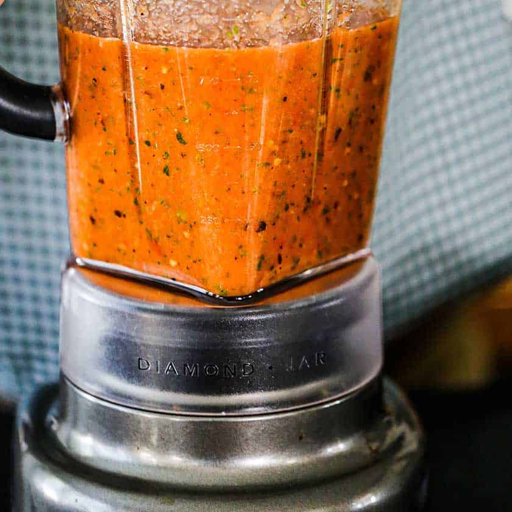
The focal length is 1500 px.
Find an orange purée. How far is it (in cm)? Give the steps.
Location: (224, 153)
Endpoints: (68, 172), (380, 136)
Size in pixels = √((380 − 68)² + (172 − 136)²) = 314 px
Actual size ≈ 11.8 cm
Depth = focal length × actual size / size in pixels = 1500 × 11.8 / 314 = 56.4 cm
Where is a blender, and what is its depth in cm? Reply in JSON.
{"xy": [212, 109], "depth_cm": 54.0}
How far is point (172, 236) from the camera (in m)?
0.561
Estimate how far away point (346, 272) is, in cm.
58.8
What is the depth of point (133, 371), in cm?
56.2
